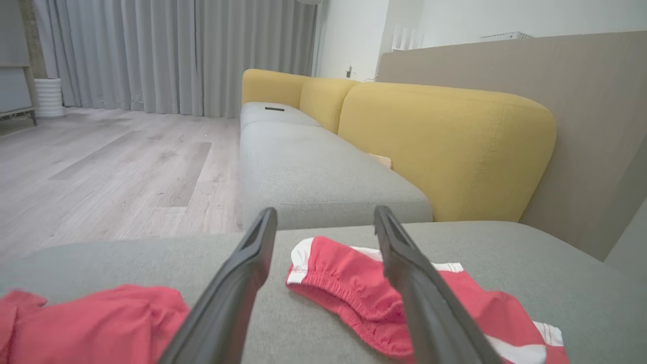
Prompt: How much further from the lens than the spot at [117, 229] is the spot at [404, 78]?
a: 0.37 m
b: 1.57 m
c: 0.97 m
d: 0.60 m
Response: d

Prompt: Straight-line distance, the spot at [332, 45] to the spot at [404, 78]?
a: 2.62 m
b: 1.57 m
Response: b

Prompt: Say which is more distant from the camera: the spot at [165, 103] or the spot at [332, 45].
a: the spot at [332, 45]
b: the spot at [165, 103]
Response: b

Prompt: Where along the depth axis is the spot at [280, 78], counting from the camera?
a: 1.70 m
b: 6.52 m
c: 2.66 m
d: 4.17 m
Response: c

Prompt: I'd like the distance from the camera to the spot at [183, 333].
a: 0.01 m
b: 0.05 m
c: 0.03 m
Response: b

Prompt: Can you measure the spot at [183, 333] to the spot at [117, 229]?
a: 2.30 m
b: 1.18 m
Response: b

